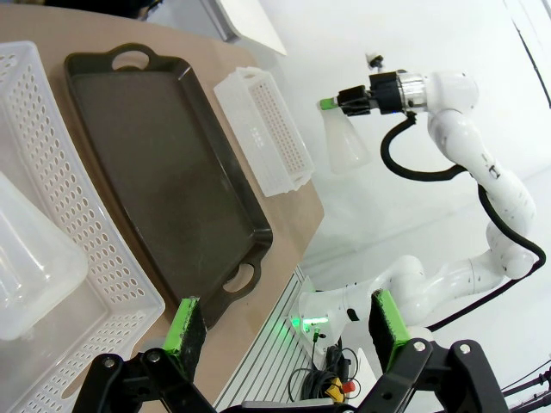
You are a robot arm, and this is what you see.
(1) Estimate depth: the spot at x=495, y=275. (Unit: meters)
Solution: 0.686 m
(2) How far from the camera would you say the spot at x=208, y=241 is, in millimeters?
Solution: 466 mm
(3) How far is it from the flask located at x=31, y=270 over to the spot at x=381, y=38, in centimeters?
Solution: 158.9 cm
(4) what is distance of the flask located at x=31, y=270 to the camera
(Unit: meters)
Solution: 0.162 m
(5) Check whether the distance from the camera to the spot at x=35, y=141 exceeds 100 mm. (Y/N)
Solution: Y
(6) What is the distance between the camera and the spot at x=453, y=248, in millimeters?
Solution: 1540 mm
